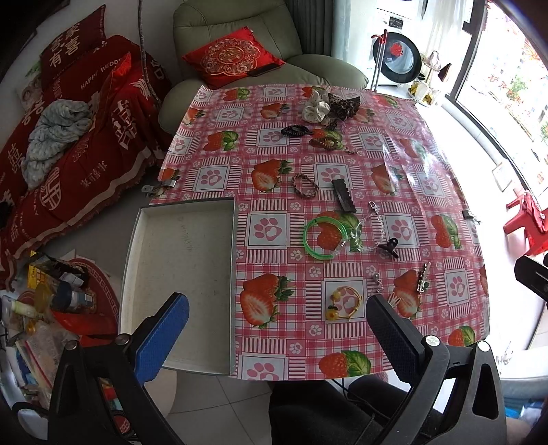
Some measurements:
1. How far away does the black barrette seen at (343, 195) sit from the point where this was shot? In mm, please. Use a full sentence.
The estimated depth of the black barrette seen at (343, 195) from the camera is 383 mm.
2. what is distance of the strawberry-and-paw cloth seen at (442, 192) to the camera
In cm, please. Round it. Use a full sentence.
The camera is separated from the strawberry-and-paw cloth seen at (442, 192) by 39 cm.
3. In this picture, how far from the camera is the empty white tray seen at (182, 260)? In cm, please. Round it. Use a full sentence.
The distance between the lens and the empty white tray seen at (182, 260) is 34 cm.
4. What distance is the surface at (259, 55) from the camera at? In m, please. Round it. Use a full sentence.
The distance between the lens and the surface at (259, 55) is 0.81 m.
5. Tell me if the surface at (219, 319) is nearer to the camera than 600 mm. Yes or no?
yes
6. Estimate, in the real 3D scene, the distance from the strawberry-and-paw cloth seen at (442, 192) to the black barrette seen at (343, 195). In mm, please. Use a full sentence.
Measured in 3D, the distance from the strawberry-and-paw cloth seen at (442, 192) to the black barrette seen at (343, 195) is 273 mm.
